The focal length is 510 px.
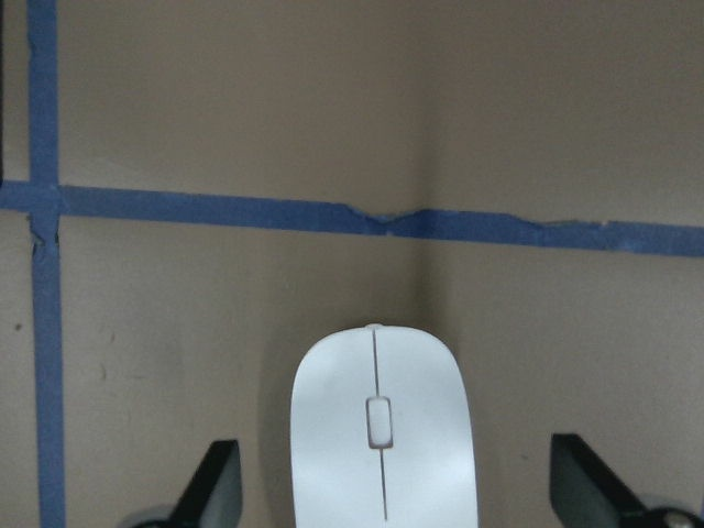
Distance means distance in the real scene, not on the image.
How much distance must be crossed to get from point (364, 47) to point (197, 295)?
9.9cm

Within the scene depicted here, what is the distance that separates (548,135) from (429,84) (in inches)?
1.63

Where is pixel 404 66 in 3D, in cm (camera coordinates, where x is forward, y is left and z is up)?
(16.2, -1.6, 6.3)

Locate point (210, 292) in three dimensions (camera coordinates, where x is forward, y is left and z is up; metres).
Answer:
(0.176, 0.049, -0.010)

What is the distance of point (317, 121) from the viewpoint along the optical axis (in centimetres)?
16.6

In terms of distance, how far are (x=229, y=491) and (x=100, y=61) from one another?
0.139 metres

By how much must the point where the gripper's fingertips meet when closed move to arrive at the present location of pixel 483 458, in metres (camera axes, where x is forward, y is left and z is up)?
(0.020, -0.034, -0.011)

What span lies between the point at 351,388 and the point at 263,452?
0.164ft

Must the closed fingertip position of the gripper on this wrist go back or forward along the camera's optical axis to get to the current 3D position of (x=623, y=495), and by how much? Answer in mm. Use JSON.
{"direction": "back", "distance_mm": 49}

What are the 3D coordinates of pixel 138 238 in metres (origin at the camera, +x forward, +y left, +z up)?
(0.174, 0.073, 0.009)

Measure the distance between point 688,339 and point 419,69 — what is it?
126 millimetres

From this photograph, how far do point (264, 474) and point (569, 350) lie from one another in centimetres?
11.6

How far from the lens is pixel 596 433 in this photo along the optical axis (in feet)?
0.581

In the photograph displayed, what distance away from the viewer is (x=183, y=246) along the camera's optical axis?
17.4 cm

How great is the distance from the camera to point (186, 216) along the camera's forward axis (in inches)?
6.77

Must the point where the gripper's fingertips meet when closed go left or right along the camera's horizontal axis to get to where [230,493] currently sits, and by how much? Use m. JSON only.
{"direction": "left", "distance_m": 0.044}

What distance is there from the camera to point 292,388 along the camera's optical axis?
179 millimetres

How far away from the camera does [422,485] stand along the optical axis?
6.15 inches

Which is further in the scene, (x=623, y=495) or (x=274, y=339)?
(x=274, y=339)

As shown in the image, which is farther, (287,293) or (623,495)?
(287,293)

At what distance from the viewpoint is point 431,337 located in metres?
0.163

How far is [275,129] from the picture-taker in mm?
167

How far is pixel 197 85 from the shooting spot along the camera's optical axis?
166 mm

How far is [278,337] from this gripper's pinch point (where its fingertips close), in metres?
0.053
